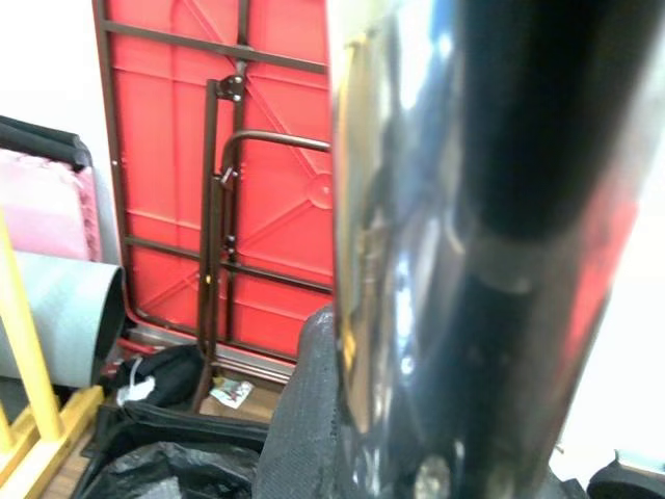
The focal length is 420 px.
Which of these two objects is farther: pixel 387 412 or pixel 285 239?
pixel 285 239

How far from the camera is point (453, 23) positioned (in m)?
0.065

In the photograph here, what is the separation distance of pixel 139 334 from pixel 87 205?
1.187 ft

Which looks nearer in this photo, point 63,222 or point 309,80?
point 309,80

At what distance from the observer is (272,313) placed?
35.09 inches

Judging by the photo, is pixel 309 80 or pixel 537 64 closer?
pixel 537 64

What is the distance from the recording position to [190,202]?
0.823m

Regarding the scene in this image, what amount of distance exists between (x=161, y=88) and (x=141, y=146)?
11.9 cm

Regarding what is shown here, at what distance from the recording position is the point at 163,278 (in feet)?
2.975

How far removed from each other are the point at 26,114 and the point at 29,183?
0.473 ft

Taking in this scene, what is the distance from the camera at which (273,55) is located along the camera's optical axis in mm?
675

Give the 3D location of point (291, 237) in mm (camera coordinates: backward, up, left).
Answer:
(-811, 10, 80)

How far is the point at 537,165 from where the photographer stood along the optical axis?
0.063m

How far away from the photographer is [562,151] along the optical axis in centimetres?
6.2

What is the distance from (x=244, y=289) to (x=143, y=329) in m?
0.366

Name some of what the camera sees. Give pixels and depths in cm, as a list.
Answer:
- pole (447, 261): 7.0 cm

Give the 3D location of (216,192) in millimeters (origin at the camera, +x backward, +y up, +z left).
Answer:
(-738, 87, 204)

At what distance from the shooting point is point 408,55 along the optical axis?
0.068m
